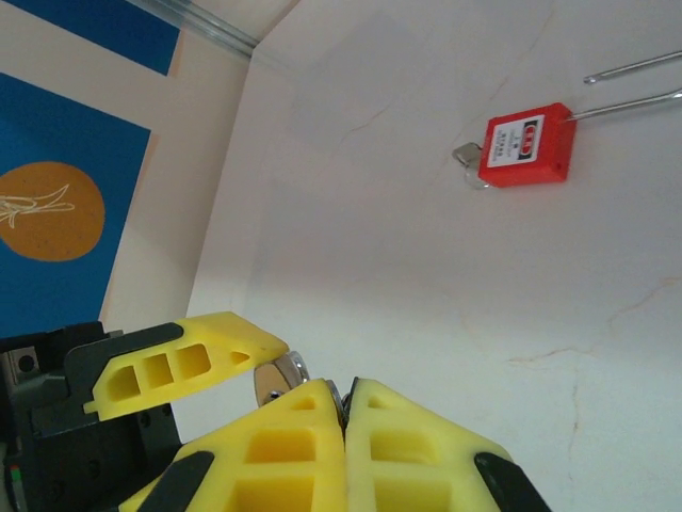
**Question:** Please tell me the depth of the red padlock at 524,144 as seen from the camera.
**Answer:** ~23.0 centimeters.

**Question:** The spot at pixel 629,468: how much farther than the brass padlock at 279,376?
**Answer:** ~3.2 centimeters.

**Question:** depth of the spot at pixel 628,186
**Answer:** ~20.0 centimeters.

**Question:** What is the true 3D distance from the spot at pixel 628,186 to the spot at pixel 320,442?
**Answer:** ~20.6 centimeters.

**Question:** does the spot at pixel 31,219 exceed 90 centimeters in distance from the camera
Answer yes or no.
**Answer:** No.

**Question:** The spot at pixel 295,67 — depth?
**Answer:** ~60.3 centimeters.

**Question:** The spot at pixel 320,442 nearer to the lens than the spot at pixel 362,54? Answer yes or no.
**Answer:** Yes.

